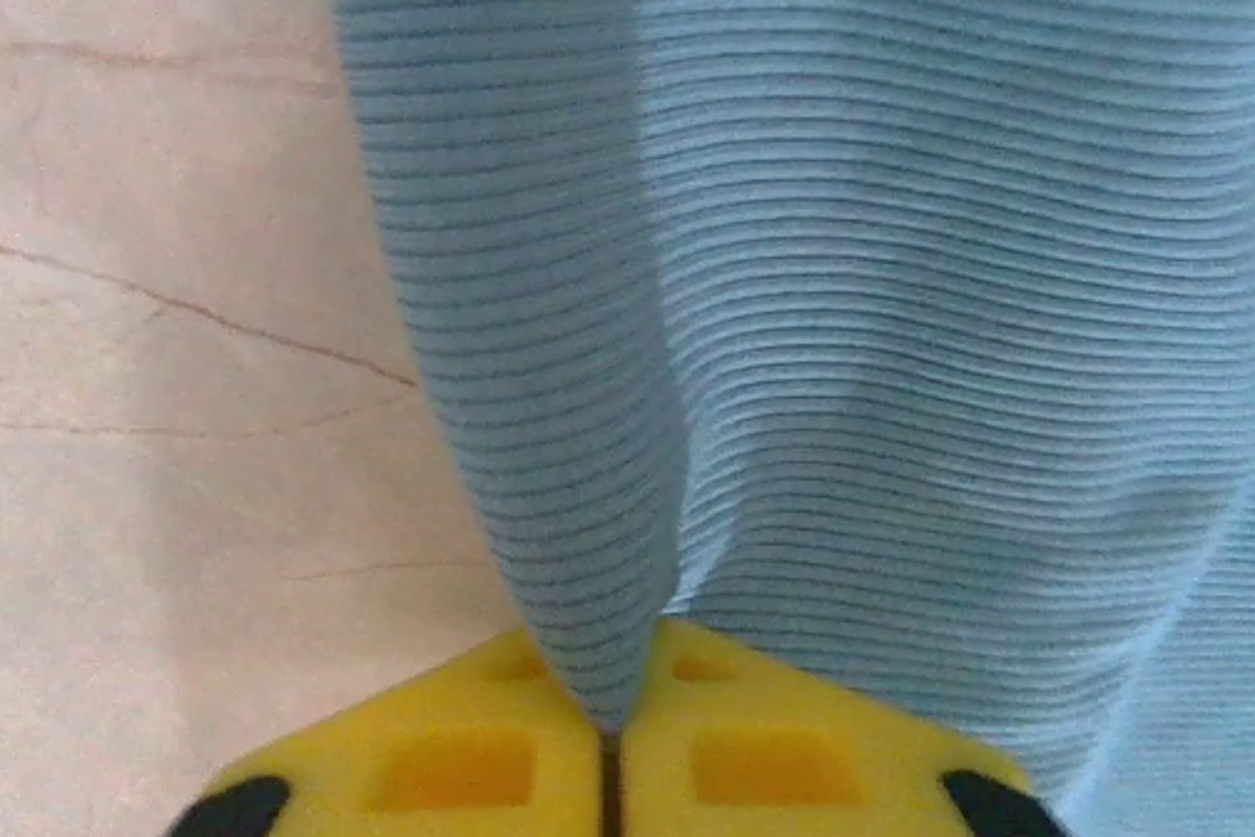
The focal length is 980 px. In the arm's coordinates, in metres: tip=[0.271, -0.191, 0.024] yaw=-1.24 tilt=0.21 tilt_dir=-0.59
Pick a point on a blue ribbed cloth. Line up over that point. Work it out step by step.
Blue ribbed cloth: at (568, 449)
Going straight down, the gripper lands at: (599, 627)
Error right in the picture ≈ -0.005 m
Error up in the picture ≈ 0.027 m
Picture right, in the arm's axes = (cos(yaw), sin(yaw)) = (cos(-1.24), sin(-1.24)) = (0.325, -0.946)
Picture up, in the arm's axes = (-sin(yaw), cos(yaw)) = (0.946, 0.325)
Move = error right × picture right + error up × picture up = -0.005 × (0.325, -0.946) + 0.027 × (0.946, 0.325) = (0.024, 0.014) m
Goal = tip + move = (0.271, -0.191) + (0.024, 0.014) = (0.295, -0.177) m
Length of the move = √(0.024² + 0.014²) = 0.028 m
Already lined up (within 0.02 m)? 0.028 ≥ 0.02, so no
